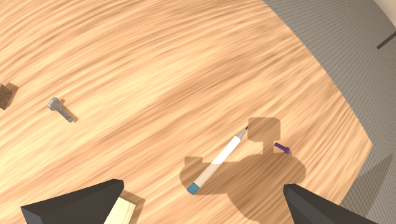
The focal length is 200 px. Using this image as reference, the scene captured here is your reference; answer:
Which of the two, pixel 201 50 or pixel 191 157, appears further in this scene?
pixel 201 50

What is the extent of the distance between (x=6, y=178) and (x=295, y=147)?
44.4 centimetres

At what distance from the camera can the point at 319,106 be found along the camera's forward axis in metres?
0.320

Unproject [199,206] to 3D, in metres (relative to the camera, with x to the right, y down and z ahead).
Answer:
(0.000, 0.118, 0.234)

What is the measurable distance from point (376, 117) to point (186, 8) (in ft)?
5.920

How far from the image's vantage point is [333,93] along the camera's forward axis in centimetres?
33.9

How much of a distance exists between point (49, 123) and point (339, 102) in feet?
1.660

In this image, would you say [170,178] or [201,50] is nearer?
[170,178]

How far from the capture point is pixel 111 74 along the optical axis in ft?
0.892

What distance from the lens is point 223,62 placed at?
313mm

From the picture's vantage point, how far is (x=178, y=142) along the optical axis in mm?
258

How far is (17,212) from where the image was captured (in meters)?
0.177

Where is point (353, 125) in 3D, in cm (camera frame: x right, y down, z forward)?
(31.6, 3.0, 32.4)

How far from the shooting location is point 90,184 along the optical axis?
0.218 metres

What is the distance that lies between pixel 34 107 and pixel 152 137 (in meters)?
0.191

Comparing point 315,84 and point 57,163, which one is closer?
point 57,163

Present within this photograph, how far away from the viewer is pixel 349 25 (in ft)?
5.351
